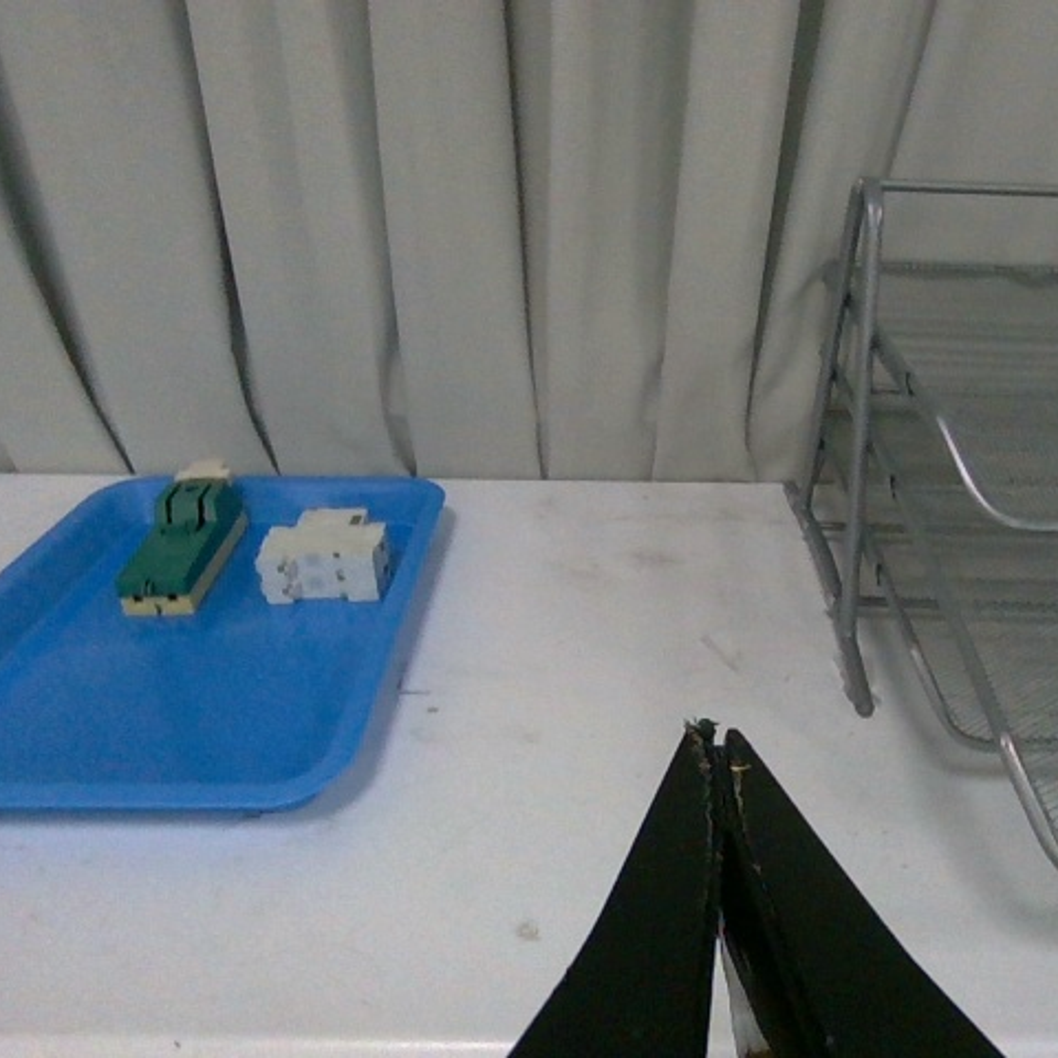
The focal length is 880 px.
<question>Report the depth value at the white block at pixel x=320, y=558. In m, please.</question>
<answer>Around 0.557 m.</answer>
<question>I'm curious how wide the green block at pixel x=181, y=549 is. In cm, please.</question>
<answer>Close to 5.3 cm.</answer>
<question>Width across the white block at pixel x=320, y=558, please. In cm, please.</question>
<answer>Roughly 8.0 cm.</answer>
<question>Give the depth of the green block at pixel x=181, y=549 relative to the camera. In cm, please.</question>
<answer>I'd say 57.6 cm.</answer>
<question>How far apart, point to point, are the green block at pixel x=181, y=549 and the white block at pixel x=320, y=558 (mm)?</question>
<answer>Somewhere around 101 mm.</answer>
